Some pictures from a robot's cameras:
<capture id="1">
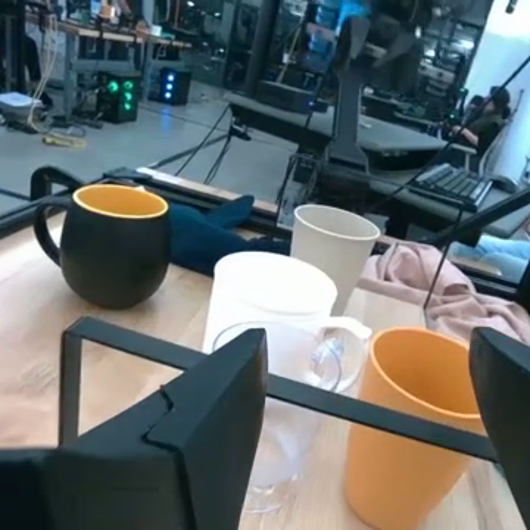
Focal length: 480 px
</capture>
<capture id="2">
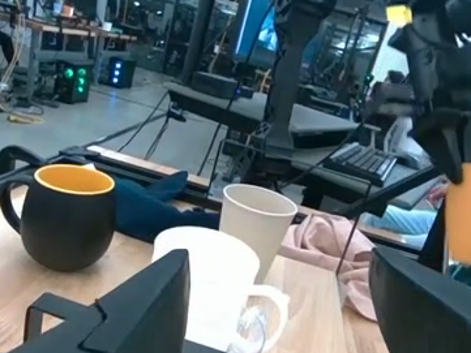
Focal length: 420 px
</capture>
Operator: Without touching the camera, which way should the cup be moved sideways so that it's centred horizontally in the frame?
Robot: right
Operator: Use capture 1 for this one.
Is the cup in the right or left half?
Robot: right
